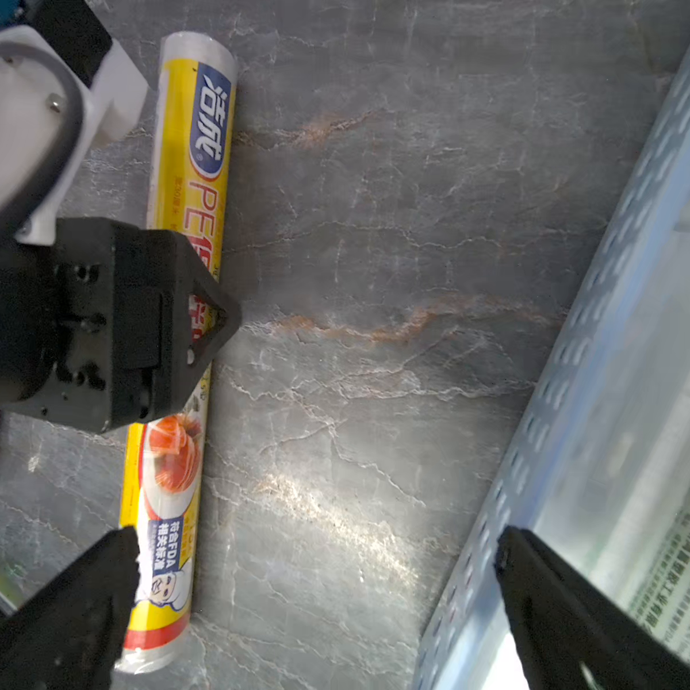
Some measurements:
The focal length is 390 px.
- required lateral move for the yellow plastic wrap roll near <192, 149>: Left
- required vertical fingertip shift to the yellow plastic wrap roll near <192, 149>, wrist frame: 8 centimetres up
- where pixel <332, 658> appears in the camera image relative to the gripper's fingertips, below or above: Below
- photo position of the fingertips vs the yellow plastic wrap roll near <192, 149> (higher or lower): Lower
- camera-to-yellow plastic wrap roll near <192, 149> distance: 20 centimetres
